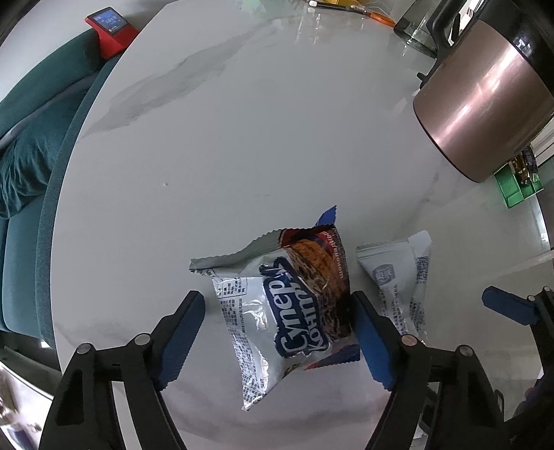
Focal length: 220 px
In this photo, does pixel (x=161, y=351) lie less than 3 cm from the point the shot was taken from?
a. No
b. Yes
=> a
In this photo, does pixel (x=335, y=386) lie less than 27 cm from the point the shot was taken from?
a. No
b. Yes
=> b
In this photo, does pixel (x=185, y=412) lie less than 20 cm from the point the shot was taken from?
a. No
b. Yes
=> b
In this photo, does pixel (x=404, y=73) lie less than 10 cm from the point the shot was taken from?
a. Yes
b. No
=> b
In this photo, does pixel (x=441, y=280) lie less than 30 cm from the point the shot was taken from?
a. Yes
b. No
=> a
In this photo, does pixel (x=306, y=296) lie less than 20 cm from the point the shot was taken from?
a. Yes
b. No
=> a
